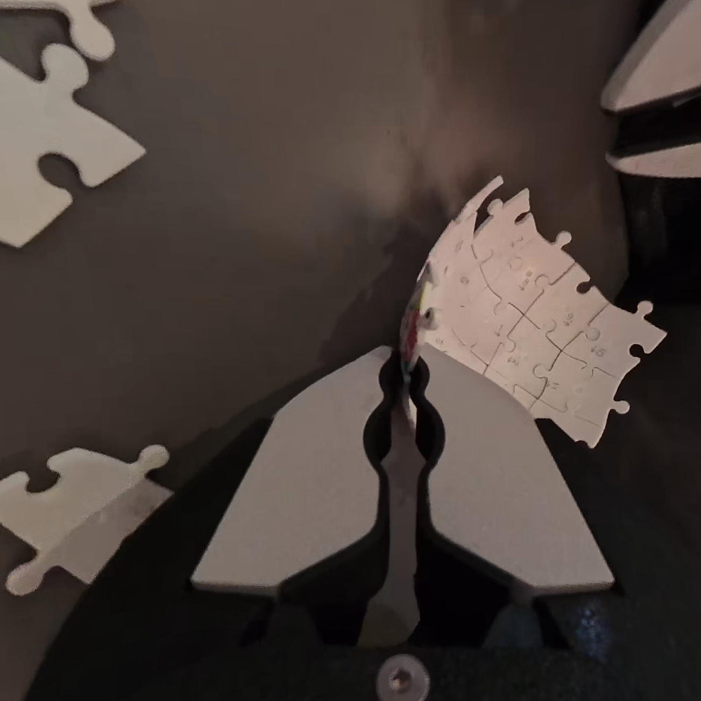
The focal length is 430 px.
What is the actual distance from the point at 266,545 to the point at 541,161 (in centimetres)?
20.3

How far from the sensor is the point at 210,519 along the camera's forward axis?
75 mm

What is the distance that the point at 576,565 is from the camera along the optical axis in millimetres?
59

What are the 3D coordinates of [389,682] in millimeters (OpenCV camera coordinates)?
(5, 39, 48)

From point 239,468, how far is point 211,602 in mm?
26

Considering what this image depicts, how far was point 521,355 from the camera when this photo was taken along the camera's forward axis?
17.4 cm

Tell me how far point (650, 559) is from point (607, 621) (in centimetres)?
1.4

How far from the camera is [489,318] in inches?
6.63

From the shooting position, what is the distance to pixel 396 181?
13.9 cm

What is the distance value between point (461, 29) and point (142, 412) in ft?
0.486

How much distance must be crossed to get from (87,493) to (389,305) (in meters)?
0.097

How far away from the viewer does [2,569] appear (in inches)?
3.56

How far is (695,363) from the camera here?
271mm

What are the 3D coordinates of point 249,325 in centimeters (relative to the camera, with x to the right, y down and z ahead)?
(-2.5, -0.6, 11.5)

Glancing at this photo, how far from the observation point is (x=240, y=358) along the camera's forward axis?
11.5cm

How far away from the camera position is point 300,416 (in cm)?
9.7

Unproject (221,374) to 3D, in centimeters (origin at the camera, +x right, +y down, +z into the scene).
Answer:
(-3.1, 0.7, 11.3)
